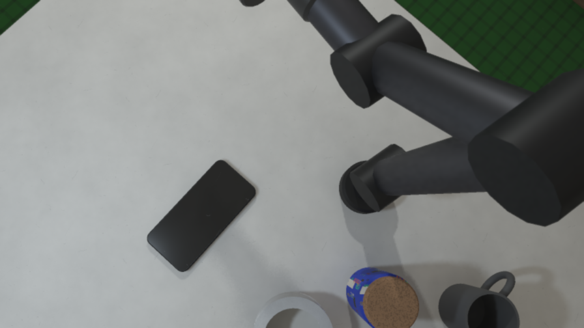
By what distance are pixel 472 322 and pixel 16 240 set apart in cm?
64.4

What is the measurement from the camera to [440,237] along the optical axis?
0.603 metres

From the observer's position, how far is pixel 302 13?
364 millimetres

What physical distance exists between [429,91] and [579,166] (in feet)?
0.342

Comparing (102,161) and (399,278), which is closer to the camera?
(399,278)

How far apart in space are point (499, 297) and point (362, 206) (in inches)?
7.94

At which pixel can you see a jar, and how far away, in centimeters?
(382, 299), 46.9 centimeters

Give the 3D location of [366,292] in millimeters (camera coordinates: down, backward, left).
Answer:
(146, -475, -85)

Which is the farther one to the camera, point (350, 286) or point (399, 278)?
point (350, 286)

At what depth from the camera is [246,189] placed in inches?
23.45

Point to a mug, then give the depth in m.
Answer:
(483,308), 0.585 m

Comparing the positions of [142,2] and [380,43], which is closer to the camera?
[380,43]

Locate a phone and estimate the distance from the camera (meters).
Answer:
(201, 215), 0.587 meters

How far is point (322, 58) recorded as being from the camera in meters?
0.642

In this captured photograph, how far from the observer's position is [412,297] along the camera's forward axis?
0.471 metres

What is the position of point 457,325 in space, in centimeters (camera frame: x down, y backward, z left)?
(20.4, -52.7, -20.9)

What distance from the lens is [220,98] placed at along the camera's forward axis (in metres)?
0.625

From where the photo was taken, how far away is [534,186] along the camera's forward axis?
0.643ft

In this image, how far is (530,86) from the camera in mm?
1479

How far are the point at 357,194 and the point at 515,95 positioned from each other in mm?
352
